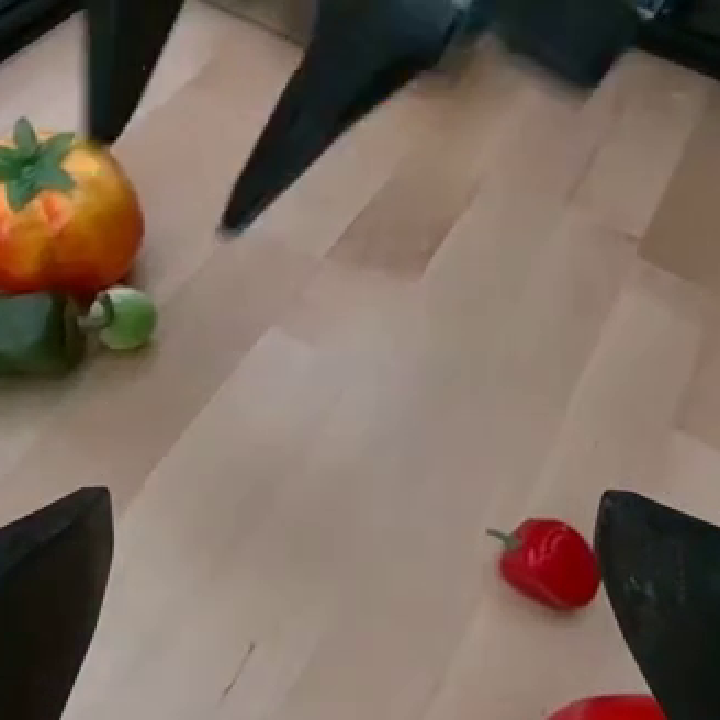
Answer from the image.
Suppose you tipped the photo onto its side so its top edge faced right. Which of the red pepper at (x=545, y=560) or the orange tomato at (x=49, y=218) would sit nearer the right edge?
The orange tomato.
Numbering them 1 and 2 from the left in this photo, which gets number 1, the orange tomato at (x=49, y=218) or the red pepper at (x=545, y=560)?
The orange tomato.
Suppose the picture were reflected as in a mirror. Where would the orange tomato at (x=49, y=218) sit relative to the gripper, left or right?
Right.
